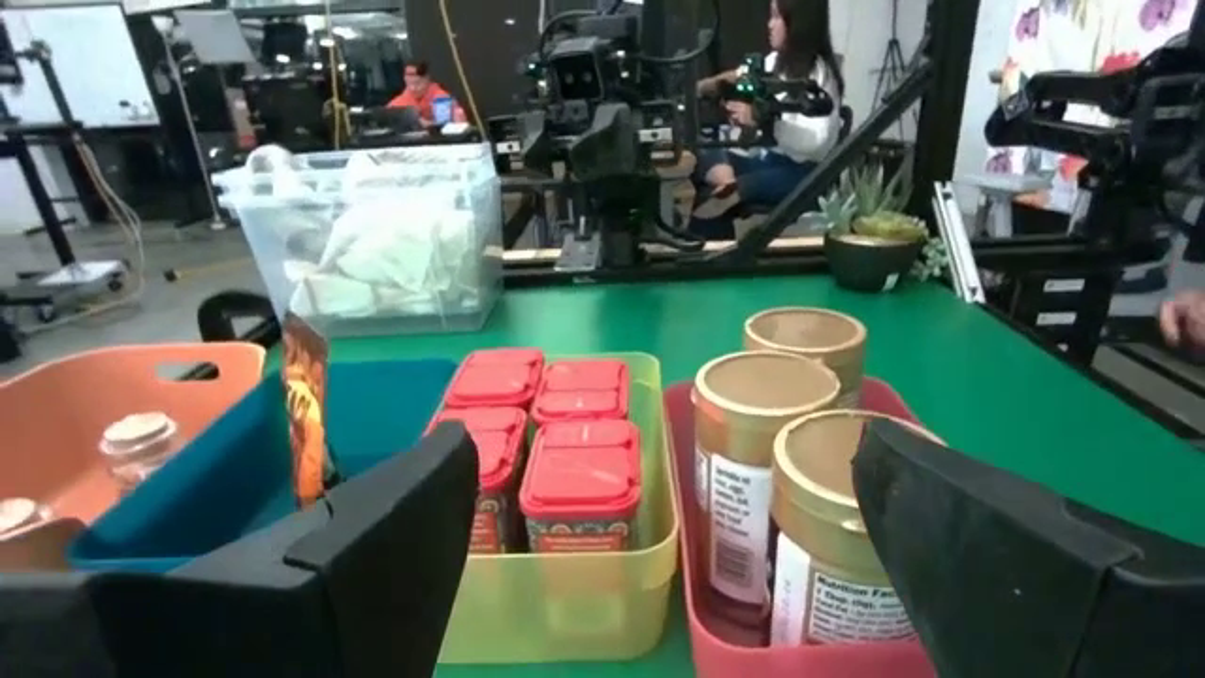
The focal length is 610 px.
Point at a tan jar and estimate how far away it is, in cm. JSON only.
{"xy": [759, 387], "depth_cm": 26.5}
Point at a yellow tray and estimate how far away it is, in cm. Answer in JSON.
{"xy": [567, 605], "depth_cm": 25.3}
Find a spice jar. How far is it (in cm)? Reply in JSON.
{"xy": [140, 441], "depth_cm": 34.7}
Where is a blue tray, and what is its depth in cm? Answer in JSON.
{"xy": [215, 496], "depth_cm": 33.3}
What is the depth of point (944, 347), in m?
0.628
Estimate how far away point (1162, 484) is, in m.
0.411
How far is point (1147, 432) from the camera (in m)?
0.474
